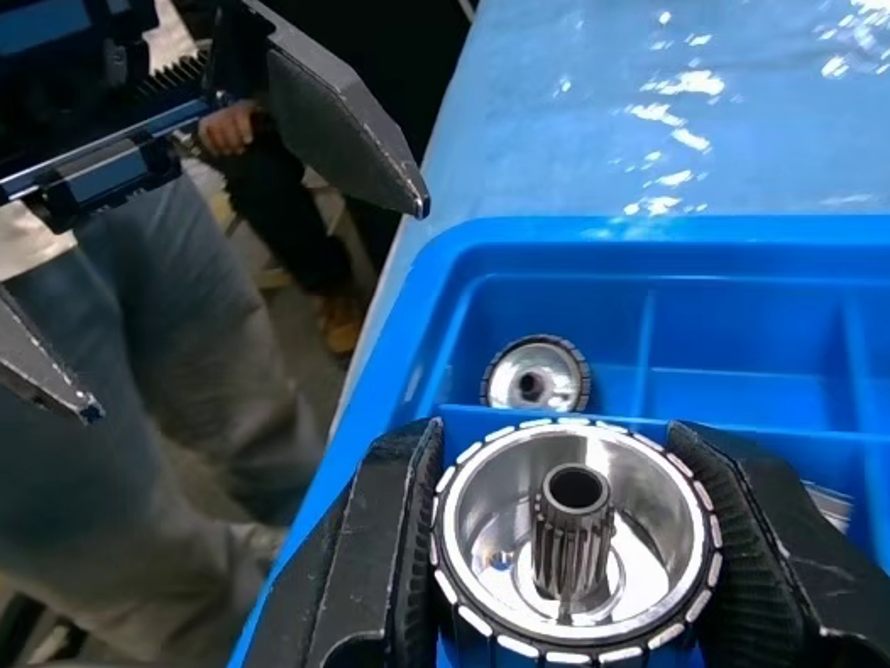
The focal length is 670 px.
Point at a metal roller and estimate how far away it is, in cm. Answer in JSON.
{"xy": [577, 562], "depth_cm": 7.5}
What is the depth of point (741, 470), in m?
0.077
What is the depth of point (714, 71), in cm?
35.2
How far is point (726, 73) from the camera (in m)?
0.348
